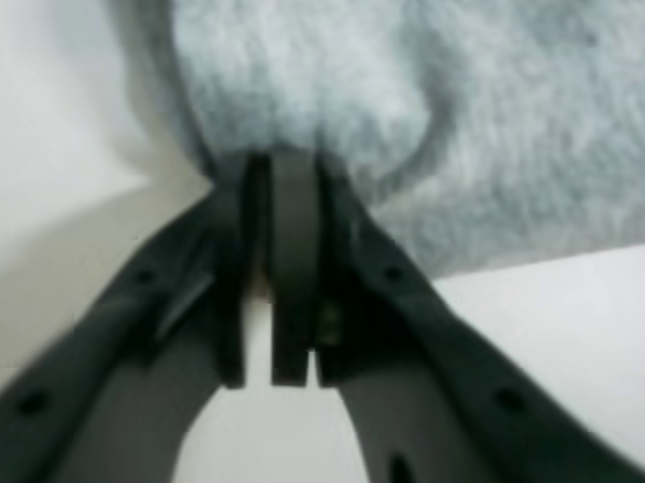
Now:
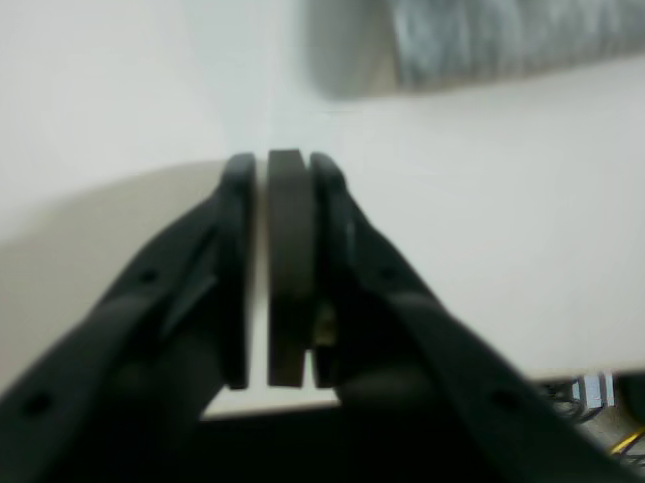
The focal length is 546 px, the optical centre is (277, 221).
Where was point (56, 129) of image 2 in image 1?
out of view
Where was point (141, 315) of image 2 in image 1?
on the gripper
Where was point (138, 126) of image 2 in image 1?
out of view
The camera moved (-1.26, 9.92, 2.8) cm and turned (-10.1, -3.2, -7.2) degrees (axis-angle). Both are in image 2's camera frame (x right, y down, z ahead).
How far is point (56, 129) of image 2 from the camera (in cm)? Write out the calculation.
Match in image 1: out of view, so can't triangulate
Estimated depth ~ 12.9 cm
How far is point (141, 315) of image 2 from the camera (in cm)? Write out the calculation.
Match in image 1: it moves with the camera, so can't triangulate
Estimated depth ~ 7.5 cm
